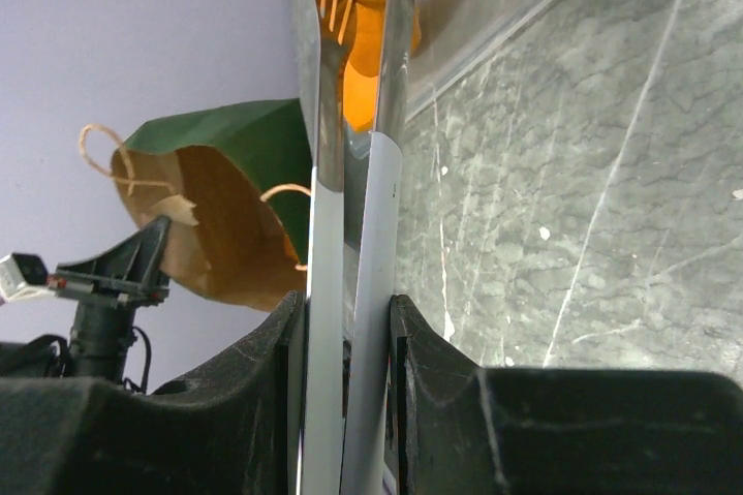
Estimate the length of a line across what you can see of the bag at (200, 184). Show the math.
Physical size ≈ 20.7 cm
Edges: (190, 113), (217, 300)
Size in pixels = √((217 − 190)² + (300 − 113)²) = 189 px
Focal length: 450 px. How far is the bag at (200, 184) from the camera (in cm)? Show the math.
Depth = focal length × physical size ÷ size in pixels = 450 × 20.7 ÷ 189 = 49.3 cm
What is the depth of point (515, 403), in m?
0.032
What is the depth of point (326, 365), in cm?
12.7
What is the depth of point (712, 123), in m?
0.151
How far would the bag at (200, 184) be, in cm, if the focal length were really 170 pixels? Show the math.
Depth = focal length × physical size ÷ size in pixels = 170 × 20.7 ÷ 189 = 18.6 cm
